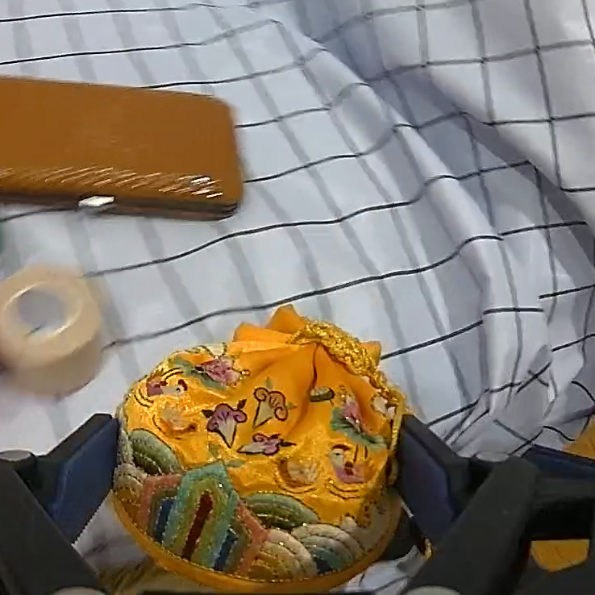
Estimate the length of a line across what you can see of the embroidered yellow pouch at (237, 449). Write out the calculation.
True span ~ 6.2 cm
Edge pixels: (119, 442), (396, 459)
Apparent span = sqrt((396 - 119)**2 + (459 - 442)**2) = 278 px
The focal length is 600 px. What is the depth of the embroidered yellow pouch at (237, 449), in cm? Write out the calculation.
Depth = focal length * true span / apparent span = 600 * 6.2 / 278 = 13.4 cm
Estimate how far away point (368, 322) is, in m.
0.300
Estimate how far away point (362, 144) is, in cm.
35.9
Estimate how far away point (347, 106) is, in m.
0.362
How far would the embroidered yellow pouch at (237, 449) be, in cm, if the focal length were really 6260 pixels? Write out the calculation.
Depth = focal length * true span / apparent span = 6260 * 6.2 / 278 = 139.6 cm
